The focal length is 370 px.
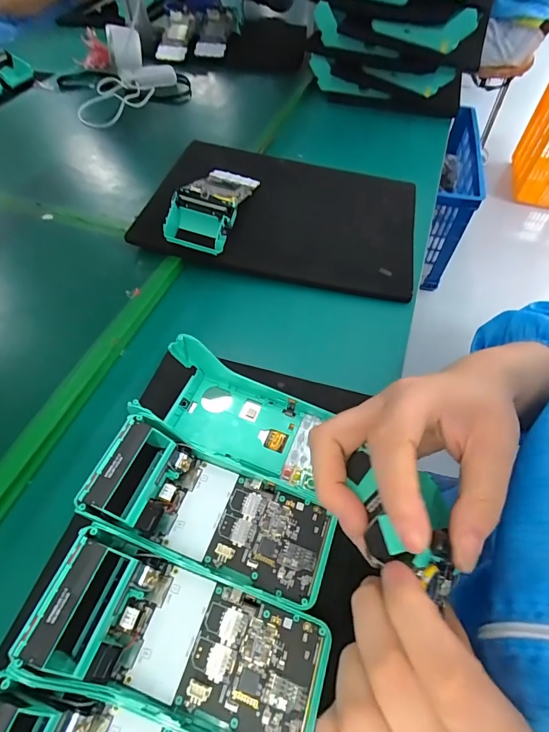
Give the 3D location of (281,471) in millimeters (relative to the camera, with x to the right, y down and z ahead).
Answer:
(6, 86, 305)

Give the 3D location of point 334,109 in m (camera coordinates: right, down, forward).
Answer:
(0.122, -0.522, 0.757)

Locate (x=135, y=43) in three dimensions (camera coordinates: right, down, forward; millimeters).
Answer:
(-251, -582, 674)

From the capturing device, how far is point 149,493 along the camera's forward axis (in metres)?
0.258

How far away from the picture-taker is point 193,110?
2.382 ft

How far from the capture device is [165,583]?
0.257 m

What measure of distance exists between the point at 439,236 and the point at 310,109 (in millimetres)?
748

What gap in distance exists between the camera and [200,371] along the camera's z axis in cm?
35.3

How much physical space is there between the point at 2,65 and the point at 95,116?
29.0 cm

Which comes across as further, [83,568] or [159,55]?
[159,55]

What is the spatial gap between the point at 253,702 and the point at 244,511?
109 mm

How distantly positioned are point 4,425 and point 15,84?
889 mm

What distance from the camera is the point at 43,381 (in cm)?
122.6

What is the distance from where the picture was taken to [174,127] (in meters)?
0.762

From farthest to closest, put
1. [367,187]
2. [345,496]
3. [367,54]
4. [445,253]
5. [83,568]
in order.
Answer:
[445,253] > [367,54] > [367,187] > [83,568] > [345,496]

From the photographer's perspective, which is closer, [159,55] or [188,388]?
[188,388]

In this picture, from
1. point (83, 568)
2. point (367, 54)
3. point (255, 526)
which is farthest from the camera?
point (367, 54)

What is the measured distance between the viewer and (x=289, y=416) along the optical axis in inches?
13.23

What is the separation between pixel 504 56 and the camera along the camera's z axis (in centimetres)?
150.1

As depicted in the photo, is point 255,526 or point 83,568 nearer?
point 83,568

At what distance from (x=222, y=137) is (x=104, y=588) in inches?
32.27

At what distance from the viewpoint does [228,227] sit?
0.441 metres

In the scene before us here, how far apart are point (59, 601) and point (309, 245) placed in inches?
16.43
